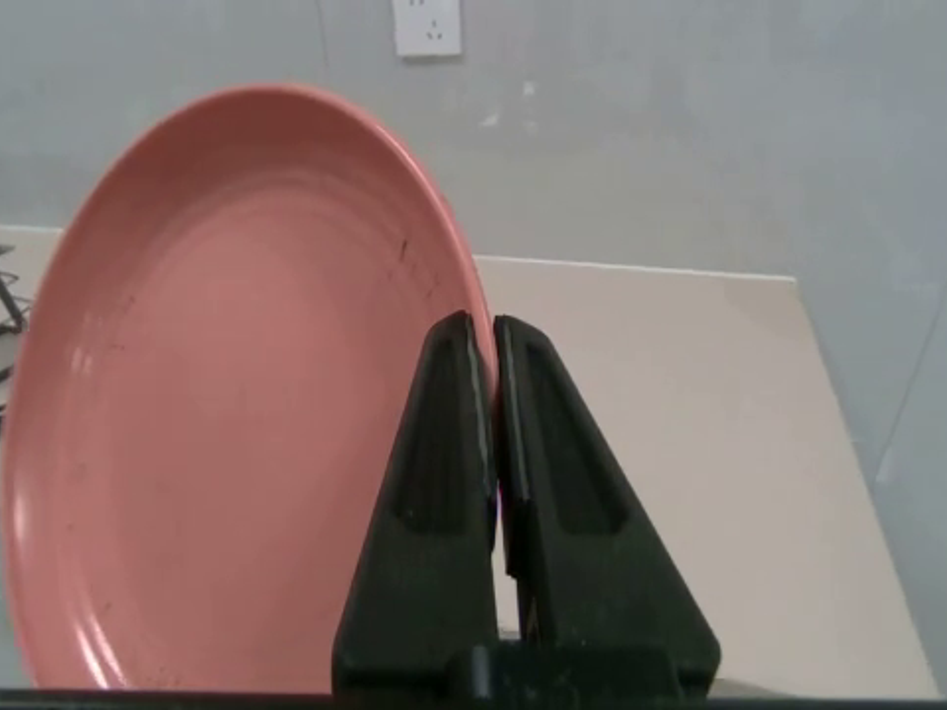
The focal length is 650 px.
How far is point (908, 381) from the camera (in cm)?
83.9
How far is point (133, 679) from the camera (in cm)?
17.6
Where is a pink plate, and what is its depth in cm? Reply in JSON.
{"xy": [263, 267], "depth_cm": 17.1}
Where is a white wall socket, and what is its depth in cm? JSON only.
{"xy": [425, 32], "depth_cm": 79.5}
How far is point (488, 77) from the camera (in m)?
0.798
